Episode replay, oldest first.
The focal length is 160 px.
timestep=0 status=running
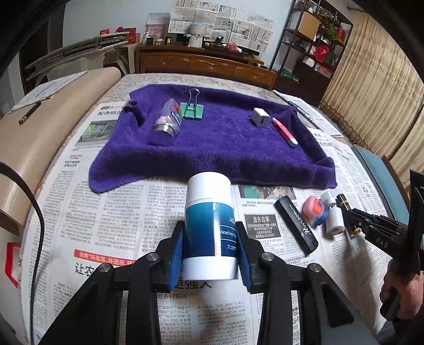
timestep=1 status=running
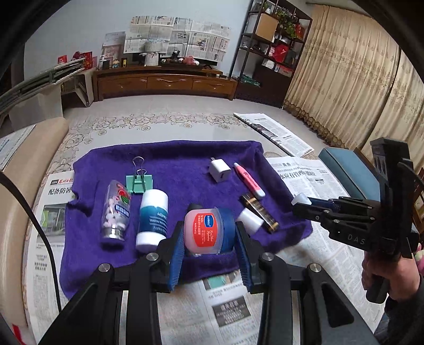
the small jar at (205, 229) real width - 3 cm.
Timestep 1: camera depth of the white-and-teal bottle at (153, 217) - 17 cm.
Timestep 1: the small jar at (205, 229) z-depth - 10 cm.
